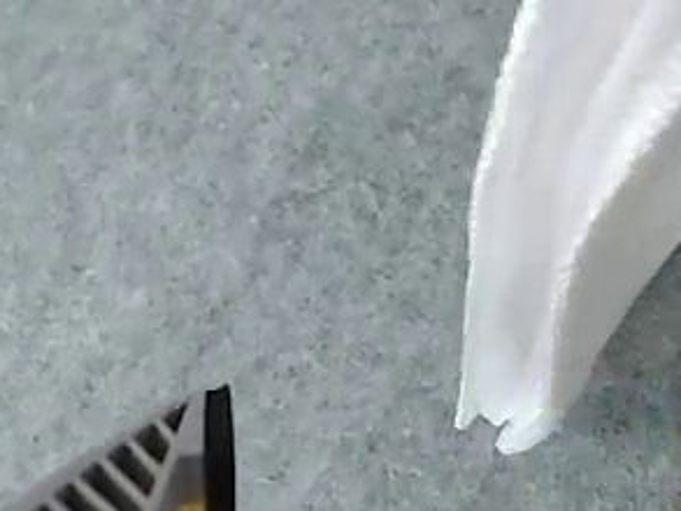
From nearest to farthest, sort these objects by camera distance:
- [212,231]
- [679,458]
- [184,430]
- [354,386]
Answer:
[184,430]
[679,458]
[354,386]
[212,231]

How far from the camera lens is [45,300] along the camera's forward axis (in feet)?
1.269

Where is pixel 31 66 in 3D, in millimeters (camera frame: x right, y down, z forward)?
(-125, -77, 422)

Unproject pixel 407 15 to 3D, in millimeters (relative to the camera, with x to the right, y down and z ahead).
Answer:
(23, -82, 363)

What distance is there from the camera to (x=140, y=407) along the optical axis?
0.359 meters

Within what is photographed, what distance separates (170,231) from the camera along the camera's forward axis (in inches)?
14.76

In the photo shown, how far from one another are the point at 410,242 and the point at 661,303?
0.077 metres

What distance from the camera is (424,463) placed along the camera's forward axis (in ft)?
1.046

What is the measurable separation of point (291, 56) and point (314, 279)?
0.084 meters

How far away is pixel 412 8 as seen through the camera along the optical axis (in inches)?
14.31

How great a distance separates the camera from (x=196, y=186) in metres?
0.376

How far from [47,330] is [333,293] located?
11.3 centimetres

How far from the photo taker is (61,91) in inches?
16.23

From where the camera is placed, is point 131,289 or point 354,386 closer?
point 354,386

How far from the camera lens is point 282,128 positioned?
1.211 feet

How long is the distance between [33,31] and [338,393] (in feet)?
0.677

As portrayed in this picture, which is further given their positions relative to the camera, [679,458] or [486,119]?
[486,119]
